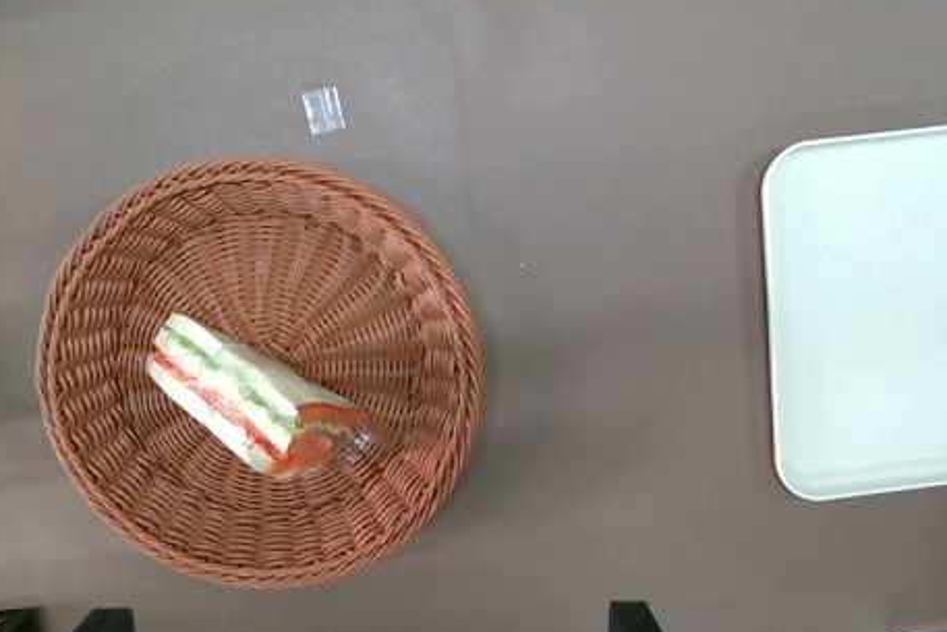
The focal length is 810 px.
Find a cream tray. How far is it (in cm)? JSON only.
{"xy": [921, 313], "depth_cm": 58.5}
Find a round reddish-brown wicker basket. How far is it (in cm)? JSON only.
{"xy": [100, 262], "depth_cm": 52.8}
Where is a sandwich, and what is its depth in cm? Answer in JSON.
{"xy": [257, 398], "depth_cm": 48.6}
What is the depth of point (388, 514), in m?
0.563
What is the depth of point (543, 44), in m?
0.556
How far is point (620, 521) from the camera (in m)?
0.609
